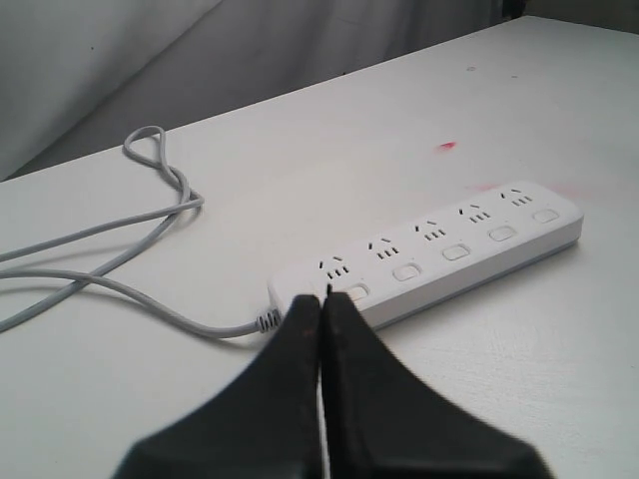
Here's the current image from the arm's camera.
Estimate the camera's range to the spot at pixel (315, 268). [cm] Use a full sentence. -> From the lens, the spot at pixel (315, 268) is about 34.5 cm away.
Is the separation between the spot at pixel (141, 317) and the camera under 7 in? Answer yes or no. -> No.
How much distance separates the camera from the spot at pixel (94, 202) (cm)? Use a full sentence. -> The range from the camera to the spot at pixel (94, 202) is 52.3 cm.
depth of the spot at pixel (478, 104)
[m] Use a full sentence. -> In camera coordinates, the spot at pixel (478, 104) has a depth of 0.598 m.
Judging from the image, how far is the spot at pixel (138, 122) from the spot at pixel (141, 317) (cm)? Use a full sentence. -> The 3D distance between the spot at pixel (138, 122) and the spot at pixel (141, 317) comes to 56.0 cm.
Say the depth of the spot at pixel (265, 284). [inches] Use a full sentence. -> From where the picture was taken, the spot at pixel (265, 284) is about 15.0 in away.
